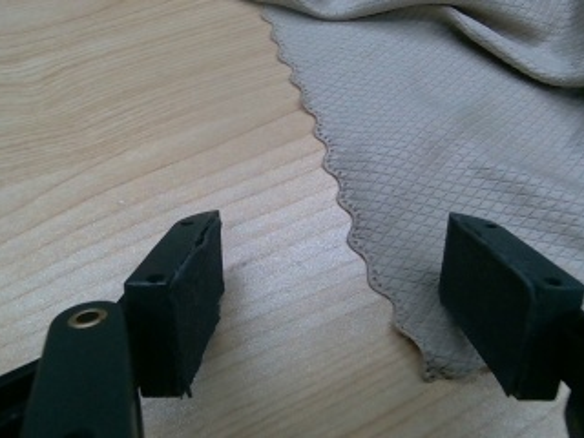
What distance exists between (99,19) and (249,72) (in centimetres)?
7.5

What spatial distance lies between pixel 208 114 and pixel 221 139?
0.52 inches

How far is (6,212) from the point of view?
4.74 inches

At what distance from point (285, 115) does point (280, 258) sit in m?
0.055

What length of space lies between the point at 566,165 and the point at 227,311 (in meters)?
0.118

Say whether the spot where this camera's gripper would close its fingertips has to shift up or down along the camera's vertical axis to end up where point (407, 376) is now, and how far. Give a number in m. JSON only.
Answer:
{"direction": "down", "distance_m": 0.031}

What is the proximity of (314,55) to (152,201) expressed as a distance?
0.284 feet

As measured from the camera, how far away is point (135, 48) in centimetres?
16.0

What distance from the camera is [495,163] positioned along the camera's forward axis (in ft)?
0.417

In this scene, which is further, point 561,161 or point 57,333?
point 561,161

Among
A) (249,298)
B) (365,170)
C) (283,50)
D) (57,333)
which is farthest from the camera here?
(283,50)

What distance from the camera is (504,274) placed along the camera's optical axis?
0.070 meters

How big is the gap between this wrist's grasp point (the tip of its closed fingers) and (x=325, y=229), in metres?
0.006

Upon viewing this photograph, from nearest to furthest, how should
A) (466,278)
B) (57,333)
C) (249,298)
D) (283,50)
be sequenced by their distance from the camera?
(57,333)
(466,278)
(249,298)
(283,50)

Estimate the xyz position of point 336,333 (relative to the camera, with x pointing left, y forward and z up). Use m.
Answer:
(-0.011, 0.102, -0.029)

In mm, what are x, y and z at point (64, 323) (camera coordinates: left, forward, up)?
(37, 64, -17)

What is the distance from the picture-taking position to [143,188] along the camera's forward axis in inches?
4.92

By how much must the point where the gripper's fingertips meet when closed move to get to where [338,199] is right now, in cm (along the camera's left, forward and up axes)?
(-0.4, 0.9, 1.3)

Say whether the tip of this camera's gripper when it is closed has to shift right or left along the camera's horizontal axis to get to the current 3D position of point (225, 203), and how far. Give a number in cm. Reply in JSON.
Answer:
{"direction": "left", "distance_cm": 3.1}

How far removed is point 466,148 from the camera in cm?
13.3

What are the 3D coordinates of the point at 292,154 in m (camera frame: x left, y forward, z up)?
(0.000, 0.132, 0.022)

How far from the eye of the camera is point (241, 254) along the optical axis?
113 mm

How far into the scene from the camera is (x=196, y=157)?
0.131 metres

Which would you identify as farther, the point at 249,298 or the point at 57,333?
the point at 249,298

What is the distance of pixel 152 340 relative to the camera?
66 millimetres

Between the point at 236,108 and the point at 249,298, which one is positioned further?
the point at 236,108

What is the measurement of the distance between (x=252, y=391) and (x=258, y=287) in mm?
26
